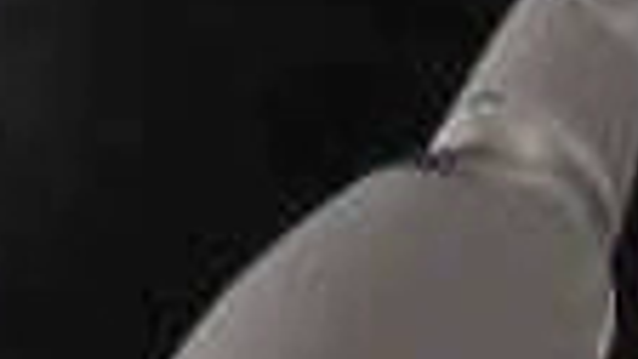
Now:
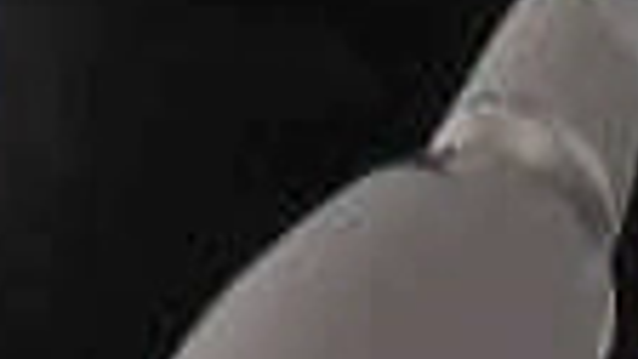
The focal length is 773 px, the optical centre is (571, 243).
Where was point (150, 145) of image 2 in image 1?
[154, 99]
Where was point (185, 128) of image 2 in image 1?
[188, 83]
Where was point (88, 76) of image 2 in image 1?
[93, 31]
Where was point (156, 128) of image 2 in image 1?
[160, 82]
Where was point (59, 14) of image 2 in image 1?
out of view
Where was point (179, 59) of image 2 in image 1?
[183, 15]
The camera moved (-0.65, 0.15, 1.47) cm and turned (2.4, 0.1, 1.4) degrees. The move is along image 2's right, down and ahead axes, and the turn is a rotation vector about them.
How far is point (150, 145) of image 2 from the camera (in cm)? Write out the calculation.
Match in image 1: (154, 99)
Lens distortion: too large to triangulate
Depth: about 79.1 cm
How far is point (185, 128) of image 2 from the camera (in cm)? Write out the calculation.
Match in image 1: (188, 83)
Lens distortion: too large to triangulate
Depth: about 78.9 cm
